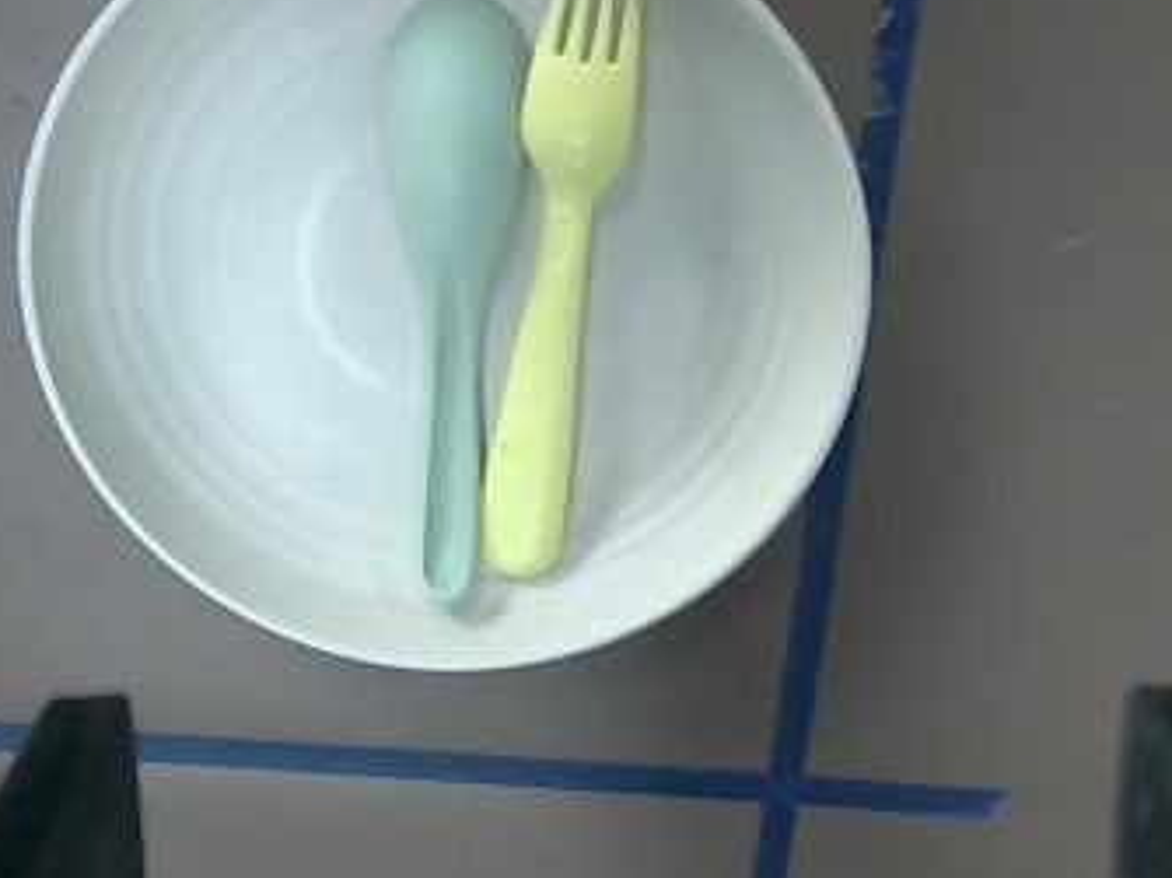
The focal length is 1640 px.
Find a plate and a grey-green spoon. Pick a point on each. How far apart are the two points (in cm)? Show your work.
Plate: pixel (218, 302), depth ≈ 40.7 cm
Grey-green spoon: pixel (460, 47), depth ≈ 38.2 cm
Offset across the image ≈ 8.5 cm
Depth offset = 40.7 - 38.2 = 2.5 cm
Total distance = sqrt(offset across the image^2 + depth offset^2) = sqrt(8.5^2 + 2.5^2) = 8.9 cm
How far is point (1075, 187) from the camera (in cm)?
40.1
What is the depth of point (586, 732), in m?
0.455
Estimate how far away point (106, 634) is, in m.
0.444
